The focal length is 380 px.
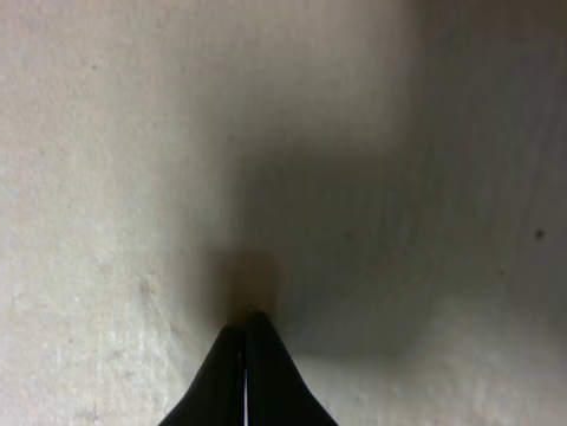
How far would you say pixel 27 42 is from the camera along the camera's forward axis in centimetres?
7.9

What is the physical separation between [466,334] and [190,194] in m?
0.074

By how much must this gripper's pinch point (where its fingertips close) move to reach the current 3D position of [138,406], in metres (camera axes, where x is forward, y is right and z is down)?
(0.004, -0.028, 0.017)

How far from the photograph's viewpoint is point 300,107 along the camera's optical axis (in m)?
0.084

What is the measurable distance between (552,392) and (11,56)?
5.92 inches

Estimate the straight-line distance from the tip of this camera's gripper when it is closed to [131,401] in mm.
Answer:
34

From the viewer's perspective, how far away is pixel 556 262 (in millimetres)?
93

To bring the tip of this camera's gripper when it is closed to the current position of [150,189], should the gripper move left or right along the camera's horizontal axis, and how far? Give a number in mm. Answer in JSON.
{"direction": "left", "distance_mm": 20}

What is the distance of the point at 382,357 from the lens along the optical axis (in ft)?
0.321

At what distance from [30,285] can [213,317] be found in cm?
4.7

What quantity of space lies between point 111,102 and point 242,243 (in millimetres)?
44

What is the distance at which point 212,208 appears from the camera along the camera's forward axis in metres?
0.088

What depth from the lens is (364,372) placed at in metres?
0.098

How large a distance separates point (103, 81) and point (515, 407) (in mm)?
126

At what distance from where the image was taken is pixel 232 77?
0.082 m

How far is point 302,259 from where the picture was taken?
0.300ft

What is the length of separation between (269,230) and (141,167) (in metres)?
0.033

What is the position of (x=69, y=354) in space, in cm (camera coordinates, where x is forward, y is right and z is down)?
(9.5, -5.6, 3.7)

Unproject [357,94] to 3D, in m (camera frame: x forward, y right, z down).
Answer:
(0.084, 0.016, -0.025)

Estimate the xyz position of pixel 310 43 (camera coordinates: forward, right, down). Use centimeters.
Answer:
(8.1, 0.5, -3.6)

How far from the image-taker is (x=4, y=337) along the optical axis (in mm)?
94
